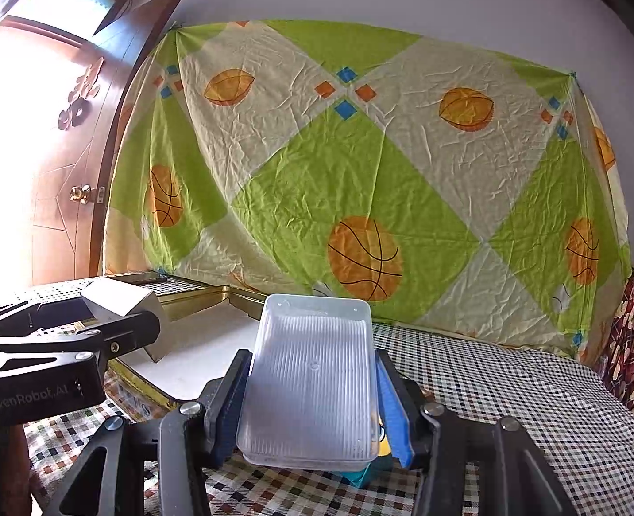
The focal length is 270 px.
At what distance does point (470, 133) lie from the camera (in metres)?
0.47

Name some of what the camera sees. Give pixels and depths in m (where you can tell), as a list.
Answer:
- tin [200, 299]: 0.396 m
- box [122, 306]: 0.123 m
- clear ribbed plastic container [311, 379]

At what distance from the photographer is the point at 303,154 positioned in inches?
21.24

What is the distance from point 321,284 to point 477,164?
423 millimetres

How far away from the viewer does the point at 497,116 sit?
0.46 m

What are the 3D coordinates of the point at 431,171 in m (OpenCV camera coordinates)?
(0.228, -0.178, 0.496)

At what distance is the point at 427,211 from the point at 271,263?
1.139 ft

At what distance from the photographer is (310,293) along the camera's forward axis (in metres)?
0.58

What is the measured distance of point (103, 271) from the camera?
0.63m

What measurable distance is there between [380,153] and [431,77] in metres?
0.25

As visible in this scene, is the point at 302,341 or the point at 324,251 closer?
the point at 302,341

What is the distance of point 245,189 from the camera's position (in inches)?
22.47

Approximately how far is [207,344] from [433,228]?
444 mm

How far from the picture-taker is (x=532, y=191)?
448 millimetres

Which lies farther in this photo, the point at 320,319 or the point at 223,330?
the point at 223,330

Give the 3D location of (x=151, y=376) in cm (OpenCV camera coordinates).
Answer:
(-15.9, 10.9, 20.7)

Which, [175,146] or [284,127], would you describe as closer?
[284,127]

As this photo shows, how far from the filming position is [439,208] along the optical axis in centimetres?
49.5
